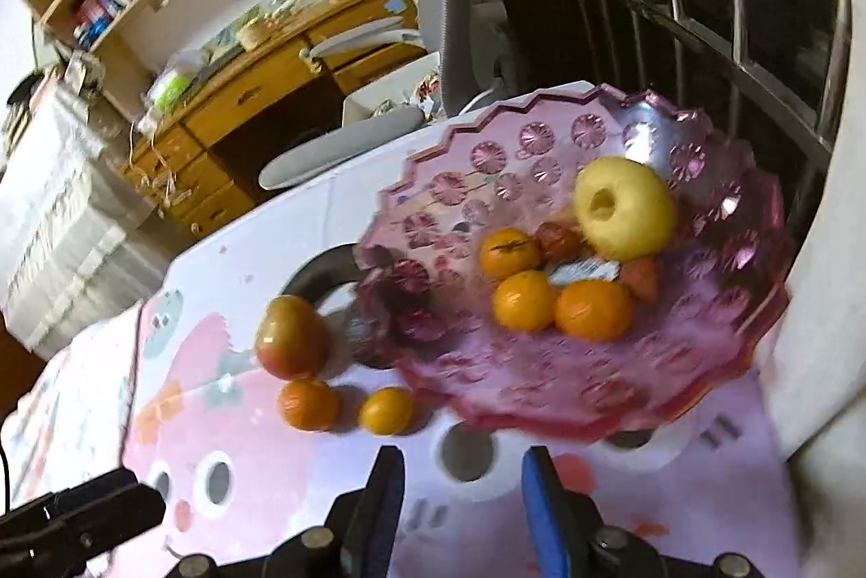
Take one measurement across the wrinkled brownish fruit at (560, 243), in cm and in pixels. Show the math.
True size ~ 3.0 cm
Edge pixels: (550, 221), (568, 261)
Apparent size = sqrt((568 - 550)**2 + (261 - 221)**2) = 44 px
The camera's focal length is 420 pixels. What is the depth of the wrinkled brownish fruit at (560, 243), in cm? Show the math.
Depth = focal length * true size / apparent size = 420 * 3.0 / 44 = 28.6 cm
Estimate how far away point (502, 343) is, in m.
0.261
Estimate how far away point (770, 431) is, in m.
0.196
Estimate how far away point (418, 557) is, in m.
0.241
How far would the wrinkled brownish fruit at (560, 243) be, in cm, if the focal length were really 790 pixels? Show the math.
Depth = focal length * true size / apparent size = 790 * 3.0 / 44 = 53.9 cm
